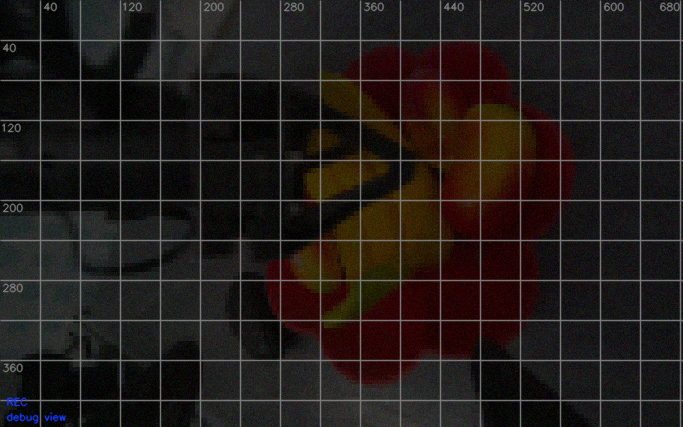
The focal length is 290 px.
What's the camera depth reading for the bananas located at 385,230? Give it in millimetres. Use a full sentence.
Along the camera's viewing axis, the bananas located at 385,230 is 220 mm out.
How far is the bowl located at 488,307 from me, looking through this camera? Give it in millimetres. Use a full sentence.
The z-distance from the camera to the bowl located at 488,307 is 183 mm.
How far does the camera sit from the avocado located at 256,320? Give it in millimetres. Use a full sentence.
The avocado located at 256,320 is at a depth of 276 mm.
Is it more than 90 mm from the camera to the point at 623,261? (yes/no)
yes
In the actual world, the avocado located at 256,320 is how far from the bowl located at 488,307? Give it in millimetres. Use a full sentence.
The 3D distance between the avocado located at 256,320 and the bowl located at 488,307 comes to 200 mm.
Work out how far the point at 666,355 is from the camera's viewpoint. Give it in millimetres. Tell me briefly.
The camera depth at the point at 666,355 is 163 mm.
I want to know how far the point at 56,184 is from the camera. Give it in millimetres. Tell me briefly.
The depth of the point at 56,184 is 105 mm.
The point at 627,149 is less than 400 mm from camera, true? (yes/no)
yes
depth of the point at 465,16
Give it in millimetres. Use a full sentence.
In camera coordinates, the point at 465,16 has a depth of 275 mm.
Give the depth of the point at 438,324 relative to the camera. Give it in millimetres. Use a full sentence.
The camera sees the point at 438,324 at a depth of 199 mm.
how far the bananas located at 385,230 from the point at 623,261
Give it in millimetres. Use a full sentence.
Between the bananas located at 385,230 and the point at 623,261, the distance is 146 mm.
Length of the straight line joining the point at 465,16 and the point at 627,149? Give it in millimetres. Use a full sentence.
Measured point to point, the point at 465,16 and the point at 627,149 are 178 mm apart.
